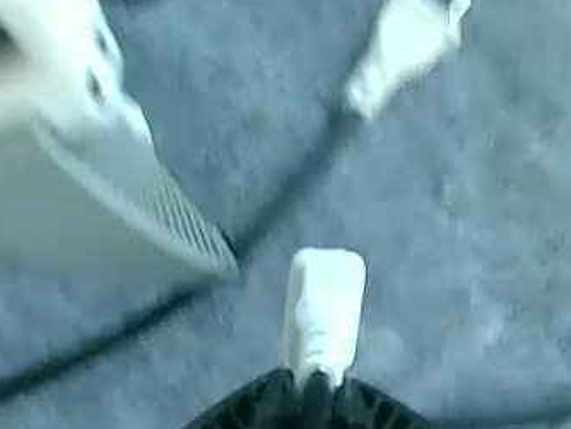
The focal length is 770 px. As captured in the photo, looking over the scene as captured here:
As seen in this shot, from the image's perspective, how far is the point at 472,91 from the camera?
0.734ft

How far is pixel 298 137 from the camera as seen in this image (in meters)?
0.218

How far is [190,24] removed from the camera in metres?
0.232

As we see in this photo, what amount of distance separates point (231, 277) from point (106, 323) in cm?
3.3

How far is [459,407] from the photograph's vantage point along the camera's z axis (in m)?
0.190

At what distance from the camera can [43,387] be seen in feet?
0.630

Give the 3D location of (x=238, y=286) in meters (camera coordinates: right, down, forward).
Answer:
(-0.012, 0.019, 0.201)

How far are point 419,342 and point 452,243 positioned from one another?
1.15 inches

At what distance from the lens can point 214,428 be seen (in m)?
0.111

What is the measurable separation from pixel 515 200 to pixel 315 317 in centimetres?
9.6

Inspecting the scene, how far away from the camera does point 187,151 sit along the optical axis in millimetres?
216

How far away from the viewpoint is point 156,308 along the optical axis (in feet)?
0.655

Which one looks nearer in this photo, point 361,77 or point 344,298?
point 344,298

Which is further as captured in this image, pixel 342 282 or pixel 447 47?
pixel 447 47

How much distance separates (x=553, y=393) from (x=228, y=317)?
8.6cm

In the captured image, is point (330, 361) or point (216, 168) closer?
point (330, 361)

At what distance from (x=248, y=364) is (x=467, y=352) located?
5.6cm

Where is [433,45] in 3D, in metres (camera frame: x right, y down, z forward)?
(0.044, -0.050, 0.228)

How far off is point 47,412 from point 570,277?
138 millimetres

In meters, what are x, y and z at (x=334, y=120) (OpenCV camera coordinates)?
(0.014, -0.027, 0.220)

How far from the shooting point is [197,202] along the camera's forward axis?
21.1 centimetres
